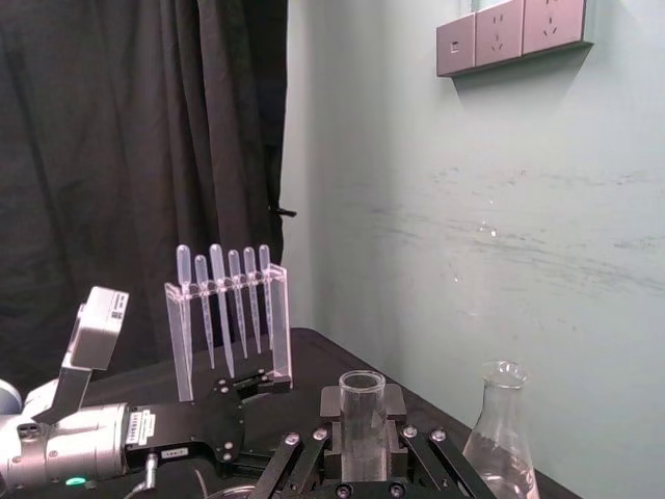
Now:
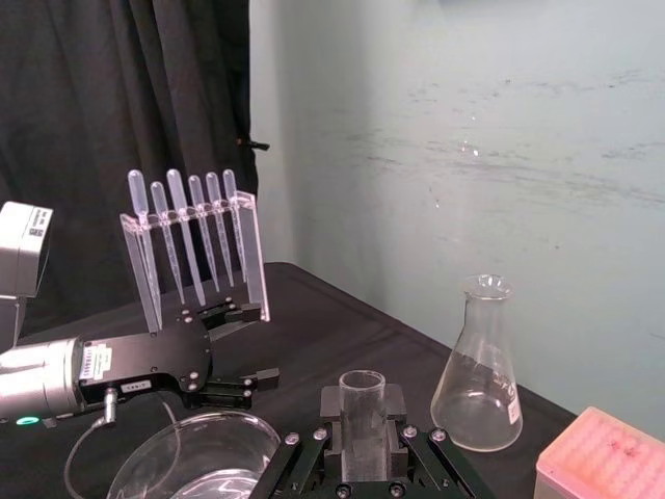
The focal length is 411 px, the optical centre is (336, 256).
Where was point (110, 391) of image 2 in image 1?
[151, 456]
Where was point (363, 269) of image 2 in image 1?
[381, 336]
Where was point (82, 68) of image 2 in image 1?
[135, 140]
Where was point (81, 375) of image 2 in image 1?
[127, 440]
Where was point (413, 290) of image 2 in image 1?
[430, 361]
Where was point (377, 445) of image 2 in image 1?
moved
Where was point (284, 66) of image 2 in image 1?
[314, 141]
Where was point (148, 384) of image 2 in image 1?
[185, 451]
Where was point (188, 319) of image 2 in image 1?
[224, 389]
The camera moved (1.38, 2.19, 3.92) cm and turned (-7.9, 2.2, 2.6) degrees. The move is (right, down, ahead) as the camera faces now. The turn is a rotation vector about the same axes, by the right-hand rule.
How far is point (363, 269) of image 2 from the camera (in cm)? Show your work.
In image 1: (381, 336)
Lens distortion: small
Without the rotation = (381, 336) rotated by (7.9, -2.2, -2.6) degrees = (367, 276)
Disparity in y = 276 - 269 = 7 px, too small to triangulate
Depth by eye ≈ 111.1 cm
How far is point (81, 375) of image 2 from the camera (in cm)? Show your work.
In image 1: (127, 440)
Lens distortion: small
Without the rotation = (127, 440) rotated by (7.9, -2.2, -2.6) degrees = (125, 388)
Disparity in x = 125 - 81 = 44 px
Pixels from centre = 125 - 336 = -211 px
Depth = (focal length × move right - pixels from centre × move ahead) / disparity = (411 × 1.38 - (-211) × 3.92) / 44 = (567.18 - (-827.12)) / 44 = 1394.3 / 44 = 31.7 cm
